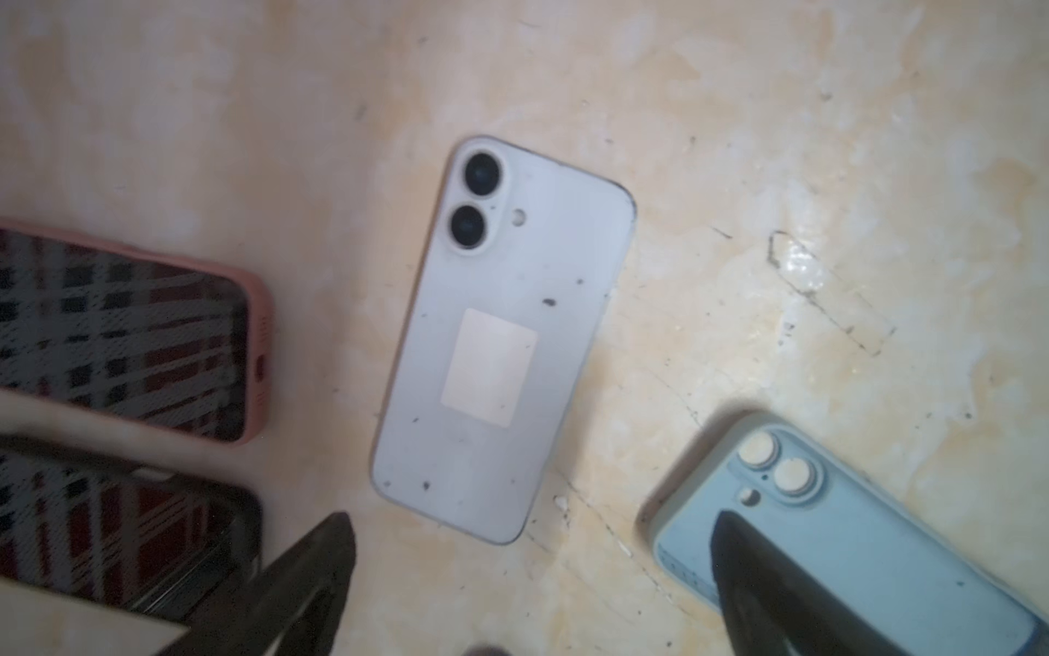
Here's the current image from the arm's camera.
If the camera were centred on the dark phone @ (x=113, y=540) and should pan to centre the white phone @ (x=503, y=340), which pan direction would be an error, left or right?
Answer:
left
If this photo were rotated 90 degrees clockwise, would the dark phone @ (x=113, y=540) be below or above the white phone @ (x=503, y=340)?
Answer:
above
To put the light blue phone case @ (x=840, y=545) at the image centre by turning the camera, should the camera turn right or left?
Answer:
right
